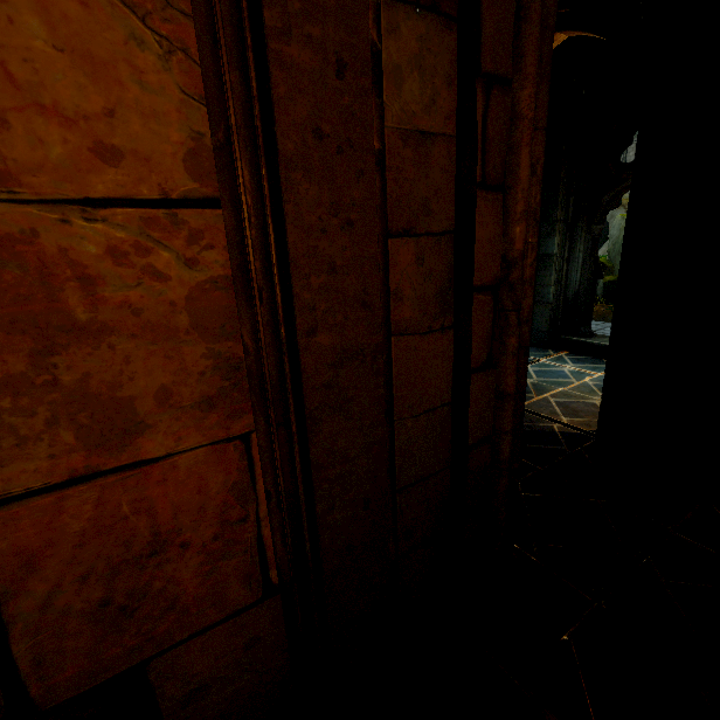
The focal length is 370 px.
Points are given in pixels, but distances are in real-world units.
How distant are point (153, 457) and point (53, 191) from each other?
0.73 metres

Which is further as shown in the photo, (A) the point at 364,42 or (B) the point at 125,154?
(A) the point at 364,42

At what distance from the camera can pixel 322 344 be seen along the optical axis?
1170 mm

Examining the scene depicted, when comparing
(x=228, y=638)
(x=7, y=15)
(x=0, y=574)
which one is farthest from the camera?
(x=228, y=638)

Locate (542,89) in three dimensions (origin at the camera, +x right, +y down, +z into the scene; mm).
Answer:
(736, -1091, 1513)

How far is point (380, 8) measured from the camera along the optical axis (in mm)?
1155

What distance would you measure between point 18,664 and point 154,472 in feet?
2.02

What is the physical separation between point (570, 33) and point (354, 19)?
4173mm

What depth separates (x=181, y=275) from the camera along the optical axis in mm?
1038

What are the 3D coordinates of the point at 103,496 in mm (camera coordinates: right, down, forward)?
(-726, 384, 1053)

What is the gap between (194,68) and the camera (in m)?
0.95

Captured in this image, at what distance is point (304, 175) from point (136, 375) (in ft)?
2.37

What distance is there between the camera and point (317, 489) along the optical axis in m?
1.28

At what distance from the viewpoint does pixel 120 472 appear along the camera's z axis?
41.9 inches

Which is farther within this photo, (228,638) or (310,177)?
(228,638)

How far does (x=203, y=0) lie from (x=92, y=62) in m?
0.32

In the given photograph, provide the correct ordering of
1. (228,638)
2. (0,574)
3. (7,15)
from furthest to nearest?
(228,638) → (0,574) → (7,15)

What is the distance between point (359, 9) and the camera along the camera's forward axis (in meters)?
1.01

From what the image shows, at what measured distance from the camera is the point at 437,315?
156 cm

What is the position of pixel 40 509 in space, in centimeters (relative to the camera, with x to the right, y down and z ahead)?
(-84, 39, 98)

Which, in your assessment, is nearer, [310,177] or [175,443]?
[310,177]

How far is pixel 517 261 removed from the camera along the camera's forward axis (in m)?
1.54

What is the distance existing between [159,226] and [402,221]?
31.5 inches
